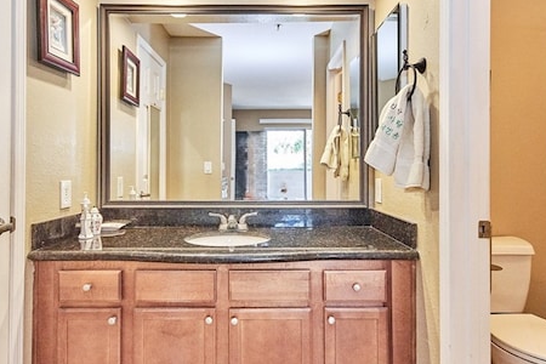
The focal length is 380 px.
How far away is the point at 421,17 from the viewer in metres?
1.49

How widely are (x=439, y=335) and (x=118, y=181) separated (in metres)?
1.75

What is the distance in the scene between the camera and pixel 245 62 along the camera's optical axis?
2180mm

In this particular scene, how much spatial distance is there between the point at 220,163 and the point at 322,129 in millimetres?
620

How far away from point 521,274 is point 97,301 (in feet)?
6.80

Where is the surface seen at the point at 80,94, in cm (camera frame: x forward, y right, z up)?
(193, -100, 46)

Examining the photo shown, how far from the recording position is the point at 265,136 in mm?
2191

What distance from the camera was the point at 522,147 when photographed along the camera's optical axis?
7.25 feet

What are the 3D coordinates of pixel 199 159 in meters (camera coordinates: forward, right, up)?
(2.19, -0.42, 0.13)

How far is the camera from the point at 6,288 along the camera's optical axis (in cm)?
150

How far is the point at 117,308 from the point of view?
1.58m

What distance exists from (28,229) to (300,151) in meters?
1.37

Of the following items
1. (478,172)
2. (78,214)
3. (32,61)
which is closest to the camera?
(478,172)

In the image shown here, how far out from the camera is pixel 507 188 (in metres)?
2.21

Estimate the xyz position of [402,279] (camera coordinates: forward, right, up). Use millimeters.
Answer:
(1602, 532, -399)

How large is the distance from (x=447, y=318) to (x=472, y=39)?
961mm

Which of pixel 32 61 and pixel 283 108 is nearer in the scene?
pixel 32 61

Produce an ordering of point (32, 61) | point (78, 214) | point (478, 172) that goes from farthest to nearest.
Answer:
point (78, 214) > point (32, 61) > point (478, 172)

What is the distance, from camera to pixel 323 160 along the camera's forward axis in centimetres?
219

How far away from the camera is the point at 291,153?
2.19 m

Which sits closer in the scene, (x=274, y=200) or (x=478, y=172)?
(x=478, y=172)

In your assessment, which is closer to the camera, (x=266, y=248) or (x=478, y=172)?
(x=478, y=172)

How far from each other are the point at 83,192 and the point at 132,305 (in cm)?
74
